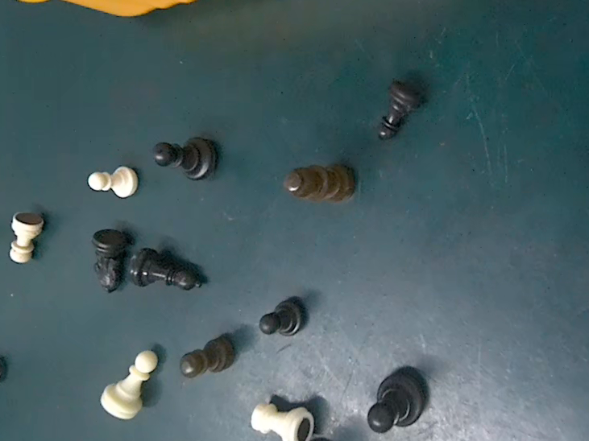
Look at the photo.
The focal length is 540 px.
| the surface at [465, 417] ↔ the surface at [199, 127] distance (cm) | 19.2 |
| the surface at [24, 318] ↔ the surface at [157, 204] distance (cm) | 12.8 |
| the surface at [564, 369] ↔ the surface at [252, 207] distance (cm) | 16.2 |
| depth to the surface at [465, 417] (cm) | 22.8 |
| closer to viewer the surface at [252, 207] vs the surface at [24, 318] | surface at [252, 207] |
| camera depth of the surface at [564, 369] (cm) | 20.8 |
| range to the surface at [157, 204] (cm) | 31.6 |
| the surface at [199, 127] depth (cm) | 30.2 |
